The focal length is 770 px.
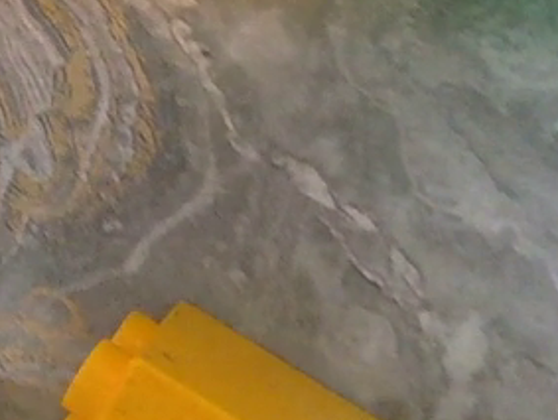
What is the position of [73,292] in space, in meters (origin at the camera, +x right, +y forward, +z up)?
(-0.031, 0.113, -0.012)

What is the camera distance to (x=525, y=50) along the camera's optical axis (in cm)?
10.8

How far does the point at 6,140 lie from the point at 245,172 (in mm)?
36

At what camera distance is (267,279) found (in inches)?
4.40

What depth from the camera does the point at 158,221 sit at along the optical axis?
111 mm

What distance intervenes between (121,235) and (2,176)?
0.065 feet

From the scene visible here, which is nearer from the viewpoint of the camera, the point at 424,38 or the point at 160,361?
the point at 160,361

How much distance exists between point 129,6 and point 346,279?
0.163 ft

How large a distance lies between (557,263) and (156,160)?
58 mm

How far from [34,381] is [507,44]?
84 mm

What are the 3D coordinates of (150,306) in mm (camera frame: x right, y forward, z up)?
(-19, 113, -14)

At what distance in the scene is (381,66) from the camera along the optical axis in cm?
10.9

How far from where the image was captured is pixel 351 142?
0.11 meters

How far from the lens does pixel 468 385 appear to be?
0.11 m

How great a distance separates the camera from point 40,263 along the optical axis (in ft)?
0.37

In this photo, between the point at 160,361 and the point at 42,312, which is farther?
the point at 42,312

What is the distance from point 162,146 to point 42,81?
0.066ft

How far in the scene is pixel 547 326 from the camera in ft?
0.36

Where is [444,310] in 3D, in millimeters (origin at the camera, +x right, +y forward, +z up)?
(23, 112, -14)

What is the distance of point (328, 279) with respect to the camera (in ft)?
0.37
